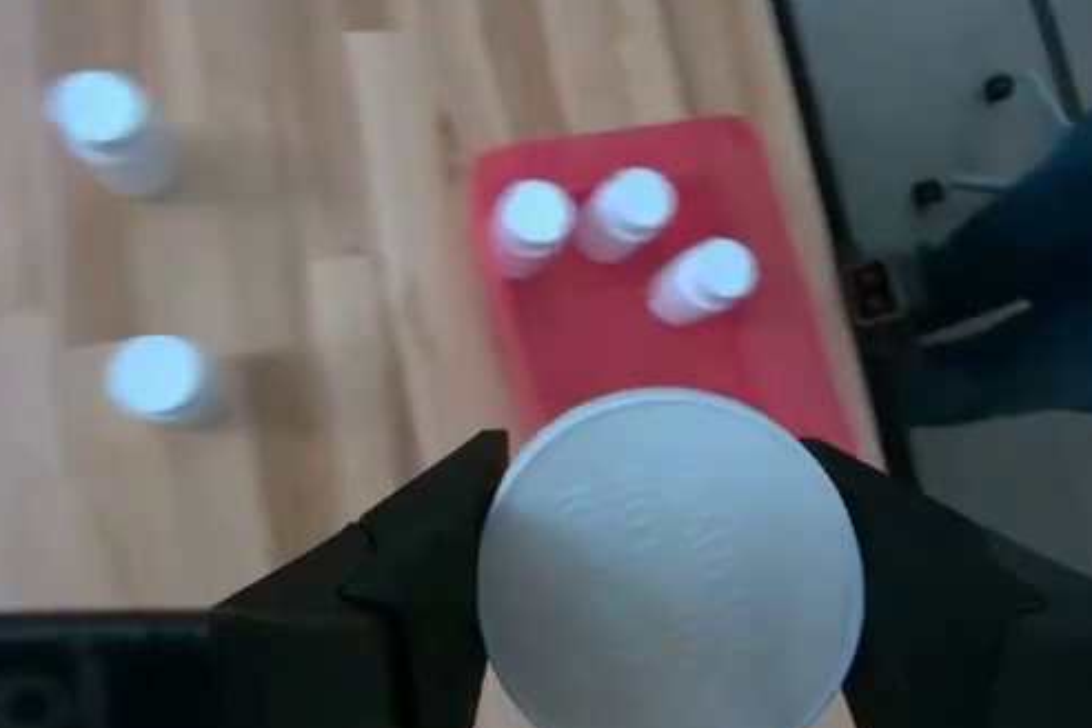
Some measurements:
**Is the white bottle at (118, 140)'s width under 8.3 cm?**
yes

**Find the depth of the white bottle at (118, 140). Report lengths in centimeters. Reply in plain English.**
From the lens, the white bottle at (118, 140) is about 34 cm away.

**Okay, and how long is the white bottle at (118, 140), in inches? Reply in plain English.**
The longest measurement of the white bottle at (118, 140) is around 3 in.

